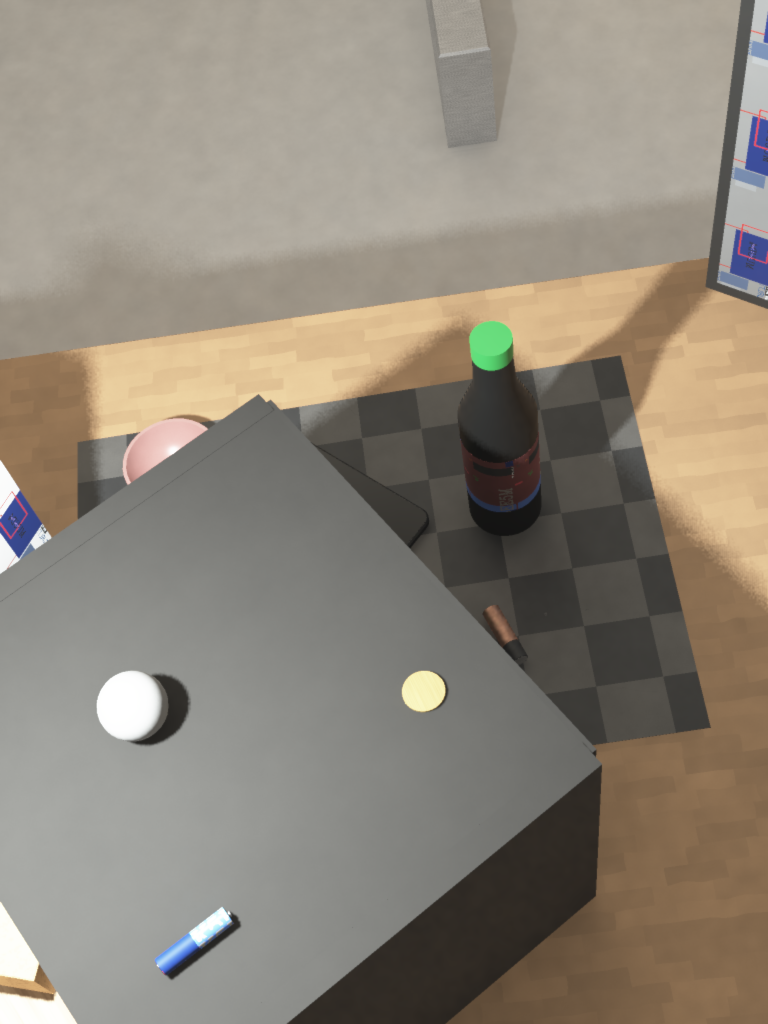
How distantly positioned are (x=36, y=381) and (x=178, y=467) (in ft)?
1.476

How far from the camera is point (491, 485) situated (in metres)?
1.106

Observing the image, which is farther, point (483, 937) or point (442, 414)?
point (442, 414)

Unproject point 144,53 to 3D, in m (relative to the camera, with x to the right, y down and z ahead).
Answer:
(-0.465, -0.891, 2.782)

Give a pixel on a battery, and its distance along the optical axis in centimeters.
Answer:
(505, 634), 111.5 centimeters

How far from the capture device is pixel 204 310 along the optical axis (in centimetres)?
245.0

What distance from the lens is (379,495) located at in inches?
47.14

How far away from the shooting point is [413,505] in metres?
1.189

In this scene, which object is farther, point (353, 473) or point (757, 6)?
point (353, 473)

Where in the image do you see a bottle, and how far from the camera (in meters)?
(499, 437), 1.049 meters

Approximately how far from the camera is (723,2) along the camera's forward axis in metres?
2.669

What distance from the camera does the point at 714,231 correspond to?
1.063 metres

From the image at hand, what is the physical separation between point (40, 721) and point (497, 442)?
1.303 ft

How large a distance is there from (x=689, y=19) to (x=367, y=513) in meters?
2.082

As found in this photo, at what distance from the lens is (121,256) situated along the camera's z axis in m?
2.532

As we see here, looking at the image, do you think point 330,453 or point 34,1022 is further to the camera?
point 330,453

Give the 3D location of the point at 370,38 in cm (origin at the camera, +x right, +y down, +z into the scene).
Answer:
(-2.6, -90.3, 273.0)

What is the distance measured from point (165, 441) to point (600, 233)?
4.515ft

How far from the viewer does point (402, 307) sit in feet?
4.274
